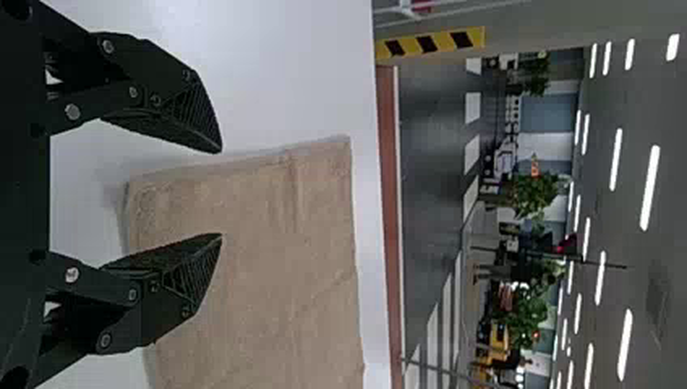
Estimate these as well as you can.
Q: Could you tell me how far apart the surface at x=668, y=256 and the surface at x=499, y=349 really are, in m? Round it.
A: about 4.71m
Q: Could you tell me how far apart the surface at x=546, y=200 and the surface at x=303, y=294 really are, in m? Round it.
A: about 9.35m
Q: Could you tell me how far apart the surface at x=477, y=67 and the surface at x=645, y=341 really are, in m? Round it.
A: about 5.35m
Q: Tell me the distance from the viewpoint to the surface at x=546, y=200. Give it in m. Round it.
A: about 8.37m
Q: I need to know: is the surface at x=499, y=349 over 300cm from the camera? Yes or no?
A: yes
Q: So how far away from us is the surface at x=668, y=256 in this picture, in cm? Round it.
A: about 433cm
